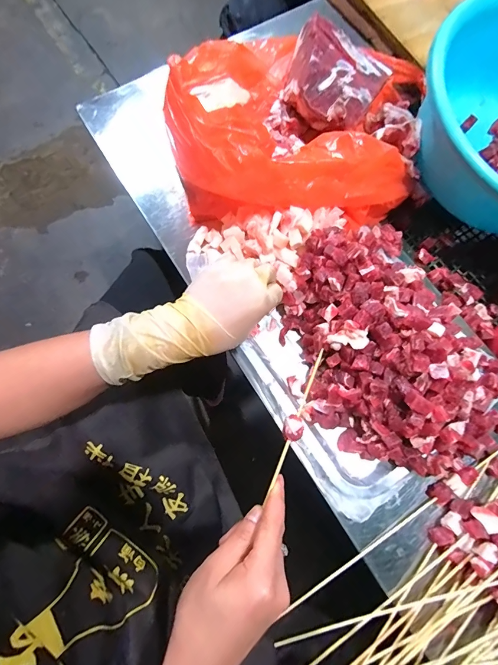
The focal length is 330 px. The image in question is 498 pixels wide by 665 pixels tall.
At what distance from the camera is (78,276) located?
100.3 cm

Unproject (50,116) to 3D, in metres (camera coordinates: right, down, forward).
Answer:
(-0.682, -0.743, 1.150)

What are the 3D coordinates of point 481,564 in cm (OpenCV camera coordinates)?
(20.1, 20.1, 28.9)

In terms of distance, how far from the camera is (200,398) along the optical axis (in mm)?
779

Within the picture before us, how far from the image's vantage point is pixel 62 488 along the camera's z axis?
1.123 feet

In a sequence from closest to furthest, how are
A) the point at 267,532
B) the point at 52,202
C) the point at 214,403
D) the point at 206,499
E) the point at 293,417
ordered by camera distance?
the point at 267,532, the point at 293,417, the point at 206,499, the point at 214,403, the point at 52,202

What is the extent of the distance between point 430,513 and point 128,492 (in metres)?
0.34

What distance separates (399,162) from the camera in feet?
1.24

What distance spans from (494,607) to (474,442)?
13.7 cm

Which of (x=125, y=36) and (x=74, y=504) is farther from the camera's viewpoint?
(x=125, y=36)

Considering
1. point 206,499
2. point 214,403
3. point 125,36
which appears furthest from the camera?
point 125,36

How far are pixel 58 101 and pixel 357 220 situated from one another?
126.0cm

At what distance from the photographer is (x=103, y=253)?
39.33 inches

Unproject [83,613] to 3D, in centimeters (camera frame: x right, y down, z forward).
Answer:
(-14.4, 24.3, 29.0)

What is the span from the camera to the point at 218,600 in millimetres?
225

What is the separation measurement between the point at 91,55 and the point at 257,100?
1.21 meters

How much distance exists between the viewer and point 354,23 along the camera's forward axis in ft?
1.70

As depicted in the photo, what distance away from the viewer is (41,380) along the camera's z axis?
273 mm

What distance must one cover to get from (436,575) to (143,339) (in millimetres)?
341

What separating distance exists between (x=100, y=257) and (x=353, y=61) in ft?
2.72

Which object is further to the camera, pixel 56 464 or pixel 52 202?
pixel 52 202

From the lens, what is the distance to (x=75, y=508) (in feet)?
1.12

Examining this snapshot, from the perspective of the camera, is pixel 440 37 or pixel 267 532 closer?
pixel 267 532
